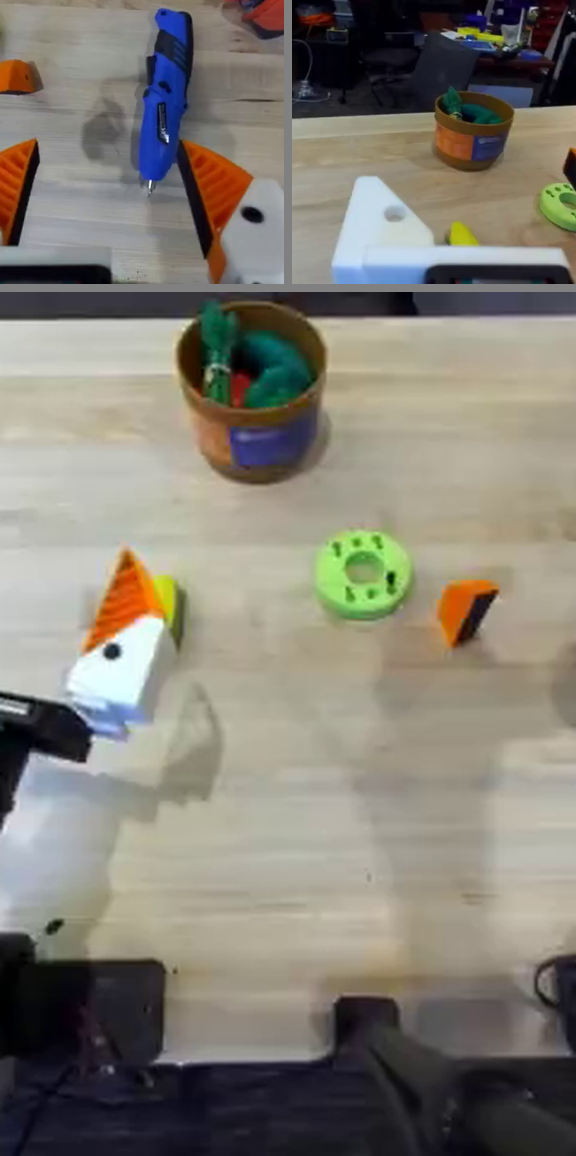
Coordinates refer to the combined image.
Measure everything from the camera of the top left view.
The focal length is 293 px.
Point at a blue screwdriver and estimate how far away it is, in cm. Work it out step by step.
Position in the image: (166, 100)
Edges: (153, 187), (176, 11)
Apparent size = sqrt((176 - 153)**2 + (187 - 11)**2) = 177 px
Actual size ~ 21.2 cm
Distance from the camera = focal length * actual size / apparent size = 293 * 21.2 / 177 = 35.1 cm
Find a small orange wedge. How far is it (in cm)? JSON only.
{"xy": [14, 77], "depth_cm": 31.8}
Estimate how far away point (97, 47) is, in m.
0.375
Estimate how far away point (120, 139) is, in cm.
38.9
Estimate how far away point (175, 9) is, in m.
0.364
